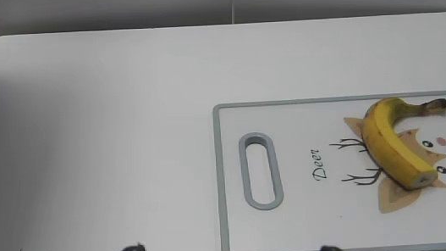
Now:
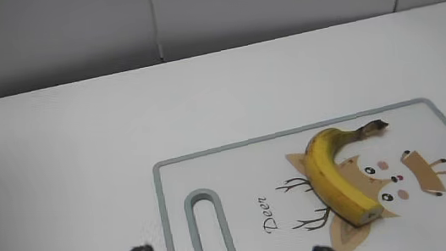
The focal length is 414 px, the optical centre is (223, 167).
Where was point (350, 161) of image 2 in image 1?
[409, 133]
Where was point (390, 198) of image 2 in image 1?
[445, 171]
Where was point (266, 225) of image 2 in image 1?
[315, 174]
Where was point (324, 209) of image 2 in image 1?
[376, 169]
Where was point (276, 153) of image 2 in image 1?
[335, 115]
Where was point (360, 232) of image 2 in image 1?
[410, 195]
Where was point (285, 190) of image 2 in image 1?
[339, 147]
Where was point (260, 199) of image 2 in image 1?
[312, 151]
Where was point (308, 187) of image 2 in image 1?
[362, 148]
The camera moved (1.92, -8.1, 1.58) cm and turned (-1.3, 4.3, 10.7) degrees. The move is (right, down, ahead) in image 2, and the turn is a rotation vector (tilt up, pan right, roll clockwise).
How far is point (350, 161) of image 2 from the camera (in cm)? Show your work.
In image 1: (409, 133)
Lens distortion: small
Corrected for the turn = (409, 133) rotated by (1.3, -4.3, -10.7) degrees = (363, 94)
Shift in y = 94 - 161 = -67 px
Pixels from centre = 94 - 167 = -73 px
Depth = (focal length * move down - pixels from centre * move ahead) / shift = (414 * (-8.1) - (-73) * 1.58) / (-67) = (-3353.4 - (-115.34)) / (-67) = -3238.06 / (-67) = 48.3 cm
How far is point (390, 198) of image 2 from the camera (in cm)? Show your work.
In image 1: (445, 171)
Lens distortion: small
Corrected for the turn = (445, 171) rotated by (1.3, -4.3, -10.7) degrees = (403, 125)
Shift in y = 125 - 198 = -73 px
Pixels from centre = 125 - 167 = -42 px
Depth = (focal length * move down - pixels from centre * move ahead) / shift = (414 * (-8.1) - (-42) * 1.58) / (-73) = (-3353.4 - (-66.36)) / (-73) = -3287.04 / (-73) = 45.0 cm
